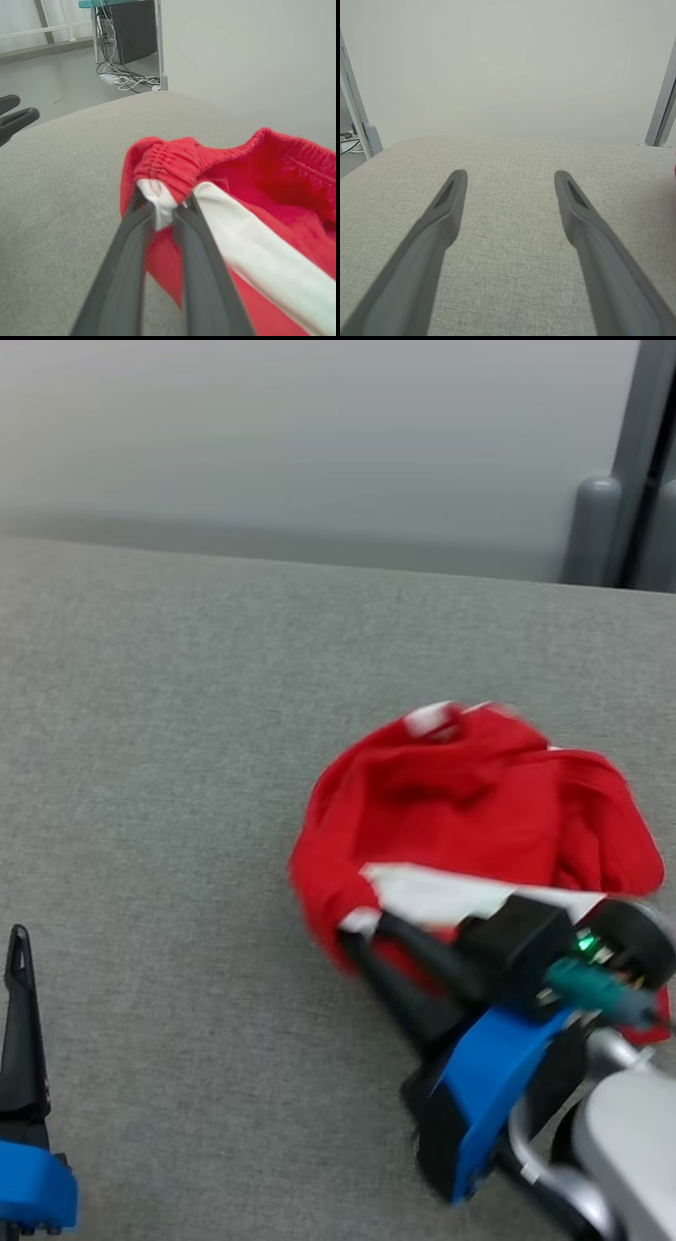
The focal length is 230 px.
Q: What is the depth value of the surface at 635,233 in cm? Roughly is fine.
A: 22 cm
Q: Please tell me the depth of the surface at 358,64 as seen from the camera. Use cm. Roughly is fine.
A: 74 cm
Q: Is the surface at 401,193 out past 60 cm from the camera? (yes/no)
A: no
Q: The surface at 420,37 — depth in cm? Roughly is fine.
A: 65 cm
Q: Estimate the camera's range to the surface at 413,245. Use cm. Roughly is fine.
A: 7 cm
